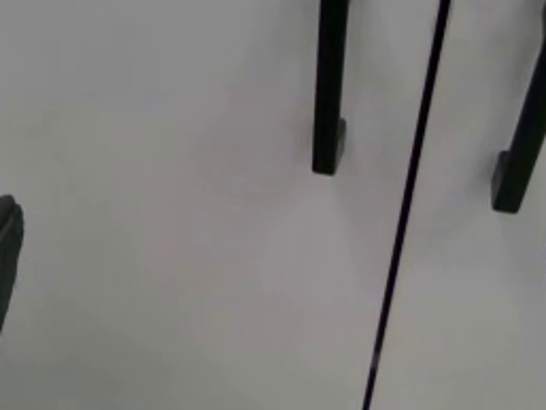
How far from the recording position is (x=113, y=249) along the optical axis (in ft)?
1.379

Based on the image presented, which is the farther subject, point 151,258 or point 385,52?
point 151,258

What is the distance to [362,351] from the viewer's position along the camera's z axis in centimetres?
42.9

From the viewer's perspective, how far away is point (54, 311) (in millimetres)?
485

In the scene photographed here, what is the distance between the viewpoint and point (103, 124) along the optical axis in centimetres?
35.7

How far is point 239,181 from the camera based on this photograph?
0.360 m

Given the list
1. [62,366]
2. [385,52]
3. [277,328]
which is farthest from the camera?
[62,366]

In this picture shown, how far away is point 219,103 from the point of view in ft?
1.083

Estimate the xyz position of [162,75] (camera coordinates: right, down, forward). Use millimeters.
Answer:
(-52, -61, 327)

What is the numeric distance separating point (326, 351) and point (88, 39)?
0.775ft

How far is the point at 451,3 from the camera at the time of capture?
274 millimetres

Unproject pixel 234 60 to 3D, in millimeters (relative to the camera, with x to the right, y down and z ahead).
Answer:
(-18, -64, 313)

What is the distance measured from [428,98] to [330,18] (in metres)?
0.070

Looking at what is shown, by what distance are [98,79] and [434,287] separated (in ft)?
0.674

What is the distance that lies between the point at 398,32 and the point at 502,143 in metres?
0.069

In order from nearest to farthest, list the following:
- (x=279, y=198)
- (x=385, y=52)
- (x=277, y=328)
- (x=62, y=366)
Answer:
(x=385, y=52), (x=279, y=198), (x=277, y=328), (x=62, y=366)

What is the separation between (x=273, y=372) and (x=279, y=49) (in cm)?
24.3

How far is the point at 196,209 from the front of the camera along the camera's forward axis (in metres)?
0.381

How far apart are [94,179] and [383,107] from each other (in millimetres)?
167

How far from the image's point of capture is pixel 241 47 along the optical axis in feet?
1.011

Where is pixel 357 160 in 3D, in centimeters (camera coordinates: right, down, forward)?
(3.9, -2.1, 33.3)

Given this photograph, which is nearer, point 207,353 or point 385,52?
point 385,52

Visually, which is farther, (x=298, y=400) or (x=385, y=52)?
(x=298, y=400)
